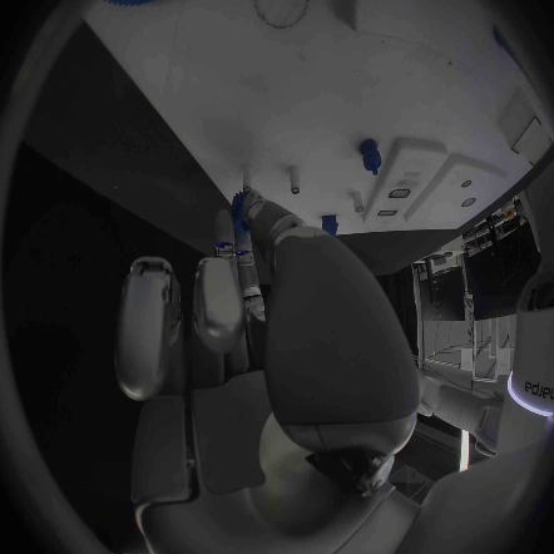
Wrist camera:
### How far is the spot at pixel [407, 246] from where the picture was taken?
Estimated at 30.8 centimeters.

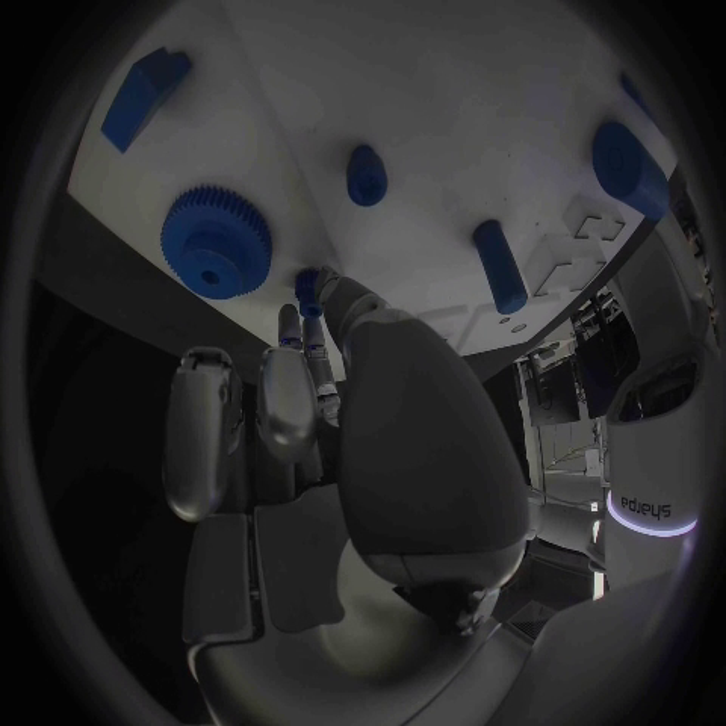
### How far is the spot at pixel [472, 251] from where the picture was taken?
Estimated at 10.1 centimeters.

